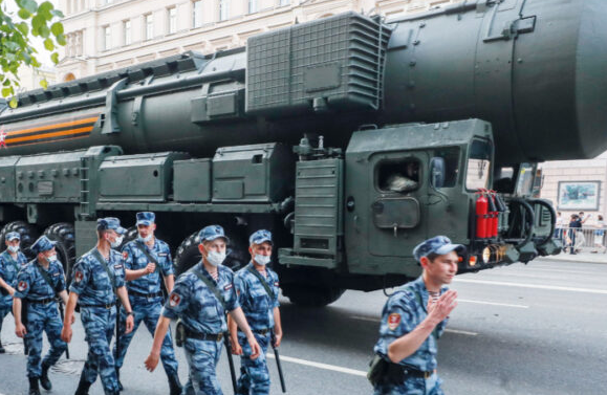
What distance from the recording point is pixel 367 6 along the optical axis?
29.0 m

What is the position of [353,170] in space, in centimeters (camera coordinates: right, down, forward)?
(54, -29, 657)

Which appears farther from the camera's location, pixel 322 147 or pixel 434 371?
pixel 322 147

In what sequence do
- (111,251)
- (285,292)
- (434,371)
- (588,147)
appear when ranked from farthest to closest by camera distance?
(285,292) → (588,147) → (111,251) → (434,371)

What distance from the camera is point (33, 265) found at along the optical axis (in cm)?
532

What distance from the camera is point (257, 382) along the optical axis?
420 centimetres

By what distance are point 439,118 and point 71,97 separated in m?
7.02

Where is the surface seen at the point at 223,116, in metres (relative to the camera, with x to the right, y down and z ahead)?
(-1.06, -1.06, 7.75)

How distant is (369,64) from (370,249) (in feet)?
6.80

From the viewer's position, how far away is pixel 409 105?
6.74 m

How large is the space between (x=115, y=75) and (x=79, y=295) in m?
6.08

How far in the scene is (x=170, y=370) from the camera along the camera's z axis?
194 inches

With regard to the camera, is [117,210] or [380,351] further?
[117,210]

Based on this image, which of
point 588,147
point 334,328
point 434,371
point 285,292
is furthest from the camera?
point 285,292

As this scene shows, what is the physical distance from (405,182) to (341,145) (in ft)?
4.31

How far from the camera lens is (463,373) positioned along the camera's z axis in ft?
19.5

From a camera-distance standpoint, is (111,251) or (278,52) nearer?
(111,251)

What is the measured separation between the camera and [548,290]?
11.7m

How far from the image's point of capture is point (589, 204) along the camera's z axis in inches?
926

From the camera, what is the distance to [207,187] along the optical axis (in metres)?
7.70

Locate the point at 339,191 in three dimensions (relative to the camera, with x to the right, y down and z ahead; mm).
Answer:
(386, -64, 6580)

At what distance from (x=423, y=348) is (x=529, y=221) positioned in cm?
440

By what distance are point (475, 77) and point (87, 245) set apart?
644 cm
